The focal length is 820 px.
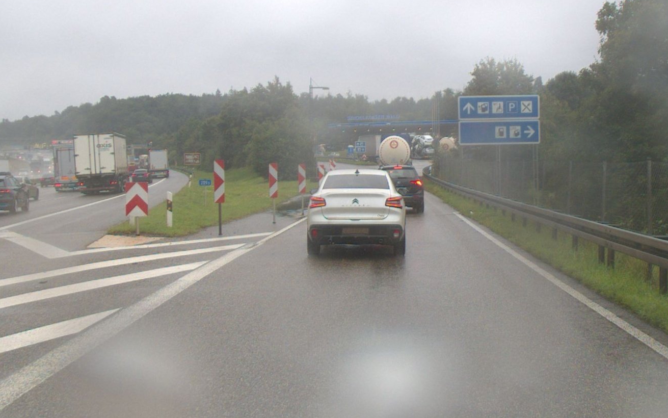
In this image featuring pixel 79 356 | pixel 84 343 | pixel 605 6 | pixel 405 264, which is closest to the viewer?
pixel 79 356

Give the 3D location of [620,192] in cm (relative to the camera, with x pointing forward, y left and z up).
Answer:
(1856, -657, 35)

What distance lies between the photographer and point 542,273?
12.4 meters

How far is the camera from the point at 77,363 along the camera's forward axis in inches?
257

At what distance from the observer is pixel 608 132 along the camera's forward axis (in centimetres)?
1964

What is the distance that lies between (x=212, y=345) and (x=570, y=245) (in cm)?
1020

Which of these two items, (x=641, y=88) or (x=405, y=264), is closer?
(x=405, y=264)

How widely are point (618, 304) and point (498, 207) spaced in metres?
17.7

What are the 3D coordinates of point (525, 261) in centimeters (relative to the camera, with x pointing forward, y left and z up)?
(1399, -328, -86)

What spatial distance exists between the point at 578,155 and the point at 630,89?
3732 millimetres

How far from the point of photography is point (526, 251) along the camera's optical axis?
15.8m

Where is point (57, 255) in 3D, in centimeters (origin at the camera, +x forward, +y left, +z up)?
(1526, 499, -78)

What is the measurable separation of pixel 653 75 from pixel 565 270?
1170cm

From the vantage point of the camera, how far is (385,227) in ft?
45.2

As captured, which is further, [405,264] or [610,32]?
[610,32]

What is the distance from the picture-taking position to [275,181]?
25.1 m

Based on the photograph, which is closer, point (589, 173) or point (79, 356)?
point (79, 356)

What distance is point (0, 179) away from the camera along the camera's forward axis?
101 ft

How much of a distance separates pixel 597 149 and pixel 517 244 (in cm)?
454

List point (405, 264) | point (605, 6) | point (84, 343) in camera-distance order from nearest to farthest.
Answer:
point (84, 343), point (405, 264), point (605, 6)

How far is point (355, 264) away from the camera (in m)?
13.6

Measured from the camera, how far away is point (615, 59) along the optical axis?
64.4 feet

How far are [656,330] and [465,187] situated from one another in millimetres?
29176
